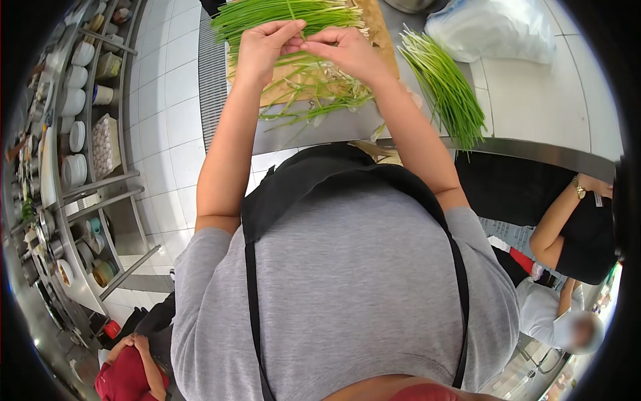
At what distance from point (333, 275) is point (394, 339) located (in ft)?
0.235

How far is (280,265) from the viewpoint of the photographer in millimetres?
163

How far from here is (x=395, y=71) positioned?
348 millimetres

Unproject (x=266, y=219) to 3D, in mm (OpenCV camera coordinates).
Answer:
(-48, 12, 194)

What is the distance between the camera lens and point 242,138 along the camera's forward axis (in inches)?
9.58

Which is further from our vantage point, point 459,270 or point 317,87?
point 317,87

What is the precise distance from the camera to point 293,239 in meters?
0.180

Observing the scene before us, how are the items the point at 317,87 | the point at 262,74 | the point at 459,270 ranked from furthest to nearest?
the point at 317,87 > the point at 262,74 > the point at 459,270

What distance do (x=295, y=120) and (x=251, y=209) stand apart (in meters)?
0.228

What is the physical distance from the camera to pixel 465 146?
1.298ft

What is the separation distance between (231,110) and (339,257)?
209 millimetres

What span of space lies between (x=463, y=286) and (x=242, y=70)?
320 millimetres

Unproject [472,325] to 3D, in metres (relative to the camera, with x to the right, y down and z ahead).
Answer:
(0.130, 0.099, 0.111)

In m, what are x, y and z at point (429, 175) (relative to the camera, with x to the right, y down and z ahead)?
(0.161, -0.044, 0.259)

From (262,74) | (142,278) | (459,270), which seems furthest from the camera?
(142,278)

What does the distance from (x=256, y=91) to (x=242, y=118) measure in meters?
0.038

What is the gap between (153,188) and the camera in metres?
1.197

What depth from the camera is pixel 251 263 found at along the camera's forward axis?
16.5cm

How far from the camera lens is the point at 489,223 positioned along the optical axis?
1.106 metres

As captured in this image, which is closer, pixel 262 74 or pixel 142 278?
pixel 262 74

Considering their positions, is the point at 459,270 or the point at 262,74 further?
the point at 262,74

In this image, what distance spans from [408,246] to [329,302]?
0.278 ft

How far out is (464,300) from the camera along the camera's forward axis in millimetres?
121
